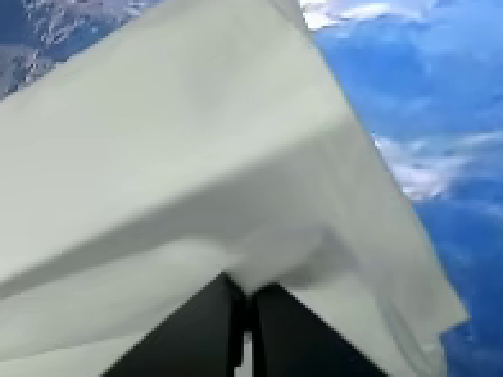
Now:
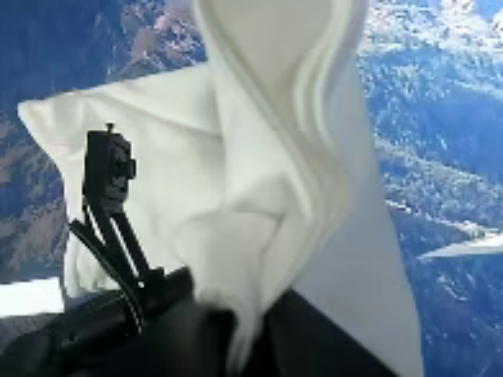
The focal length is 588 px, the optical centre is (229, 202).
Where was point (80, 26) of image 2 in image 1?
out of view
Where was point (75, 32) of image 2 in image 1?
out of view
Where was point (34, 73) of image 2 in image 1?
out of view
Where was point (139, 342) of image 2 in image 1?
on the gripper
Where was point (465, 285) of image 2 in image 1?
out of view
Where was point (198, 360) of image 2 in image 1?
on the gripper
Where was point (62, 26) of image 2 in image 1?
out of view
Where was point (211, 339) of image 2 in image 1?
on the gripper
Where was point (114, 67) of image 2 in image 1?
out of view
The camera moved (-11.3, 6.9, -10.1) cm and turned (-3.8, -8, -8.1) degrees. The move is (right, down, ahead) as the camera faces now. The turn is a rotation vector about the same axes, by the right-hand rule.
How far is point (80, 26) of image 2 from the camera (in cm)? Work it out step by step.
Same point in image 1: out of view, so can't triangulate
Depth by eye ≈ 61.3 cm
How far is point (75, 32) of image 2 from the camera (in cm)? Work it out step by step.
Same point in image 1: out of view, so can't triangulate
Depth by eye ≈ 61.9 cm
